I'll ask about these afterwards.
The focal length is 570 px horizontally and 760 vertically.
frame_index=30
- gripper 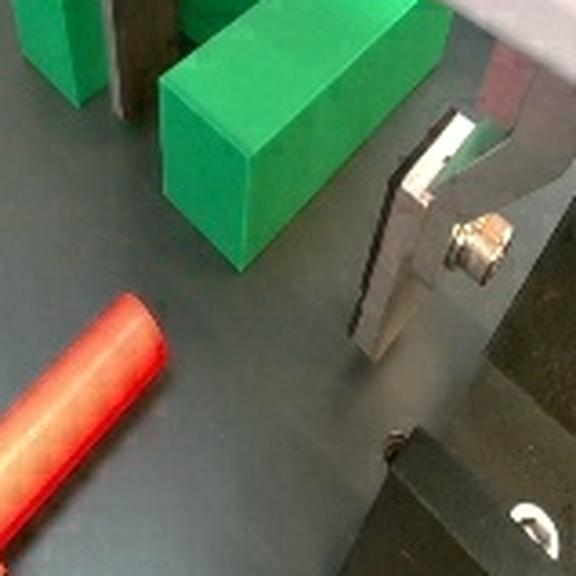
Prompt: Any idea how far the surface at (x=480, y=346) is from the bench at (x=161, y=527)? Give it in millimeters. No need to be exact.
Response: 84

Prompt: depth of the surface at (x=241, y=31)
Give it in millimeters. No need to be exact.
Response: 147

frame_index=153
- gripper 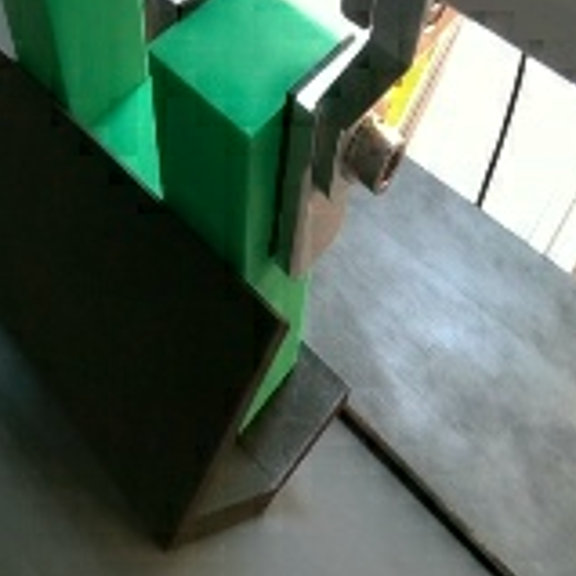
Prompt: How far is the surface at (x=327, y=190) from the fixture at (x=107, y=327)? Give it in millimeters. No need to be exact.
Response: 65

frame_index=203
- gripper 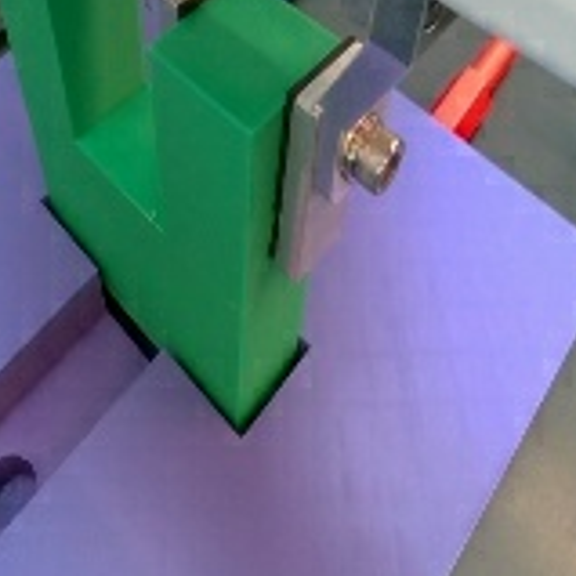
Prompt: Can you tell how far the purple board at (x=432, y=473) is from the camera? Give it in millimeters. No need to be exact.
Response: 176

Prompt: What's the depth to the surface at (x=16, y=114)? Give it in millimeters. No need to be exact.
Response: 222

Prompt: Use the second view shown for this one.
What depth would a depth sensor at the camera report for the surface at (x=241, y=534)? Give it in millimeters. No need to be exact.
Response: 159

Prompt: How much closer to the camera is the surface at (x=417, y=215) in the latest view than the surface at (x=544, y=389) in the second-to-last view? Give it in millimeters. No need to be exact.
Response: 163

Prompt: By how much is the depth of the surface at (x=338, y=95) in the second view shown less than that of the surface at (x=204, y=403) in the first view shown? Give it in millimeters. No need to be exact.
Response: 21

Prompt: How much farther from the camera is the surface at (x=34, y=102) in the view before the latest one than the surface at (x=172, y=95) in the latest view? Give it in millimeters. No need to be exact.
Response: 35

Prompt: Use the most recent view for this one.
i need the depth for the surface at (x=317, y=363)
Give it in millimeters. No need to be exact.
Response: 188

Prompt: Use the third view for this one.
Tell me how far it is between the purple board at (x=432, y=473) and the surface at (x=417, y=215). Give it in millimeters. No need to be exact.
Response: 75

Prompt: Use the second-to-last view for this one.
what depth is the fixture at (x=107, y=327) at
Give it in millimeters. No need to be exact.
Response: 142

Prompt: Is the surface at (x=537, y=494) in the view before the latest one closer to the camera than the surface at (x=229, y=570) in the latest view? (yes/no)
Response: No.

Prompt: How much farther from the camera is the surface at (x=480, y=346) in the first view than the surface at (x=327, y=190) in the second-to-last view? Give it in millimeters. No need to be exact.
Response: 33

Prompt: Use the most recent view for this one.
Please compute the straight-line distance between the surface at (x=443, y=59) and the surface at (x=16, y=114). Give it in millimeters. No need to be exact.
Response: 239

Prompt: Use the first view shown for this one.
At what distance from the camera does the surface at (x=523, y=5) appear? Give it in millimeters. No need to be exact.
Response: 68

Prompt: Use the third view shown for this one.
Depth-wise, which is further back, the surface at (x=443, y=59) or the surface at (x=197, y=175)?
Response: surface at (x=443, y=59)

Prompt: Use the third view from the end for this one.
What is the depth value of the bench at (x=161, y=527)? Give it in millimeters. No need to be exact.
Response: 114

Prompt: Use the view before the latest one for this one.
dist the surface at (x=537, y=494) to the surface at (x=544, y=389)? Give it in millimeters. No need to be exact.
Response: 60

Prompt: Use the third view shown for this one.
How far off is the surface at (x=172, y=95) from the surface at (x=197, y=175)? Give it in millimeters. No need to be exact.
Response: 15

